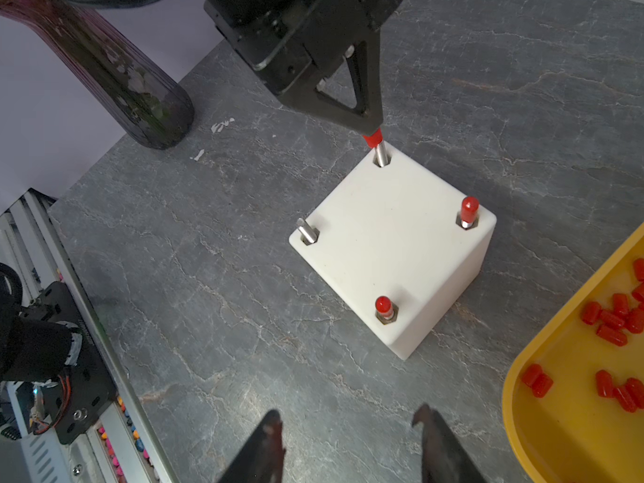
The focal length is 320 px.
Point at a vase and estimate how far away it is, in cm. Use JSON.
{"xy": [134, 89], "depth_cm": 41.5}
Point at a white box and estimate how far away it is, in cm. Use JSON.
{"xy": [391, 247], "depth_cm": 22.0}
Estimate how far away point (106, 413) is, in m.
0.350
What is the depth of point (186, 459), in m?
0.311
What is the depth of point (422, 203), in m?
0.226
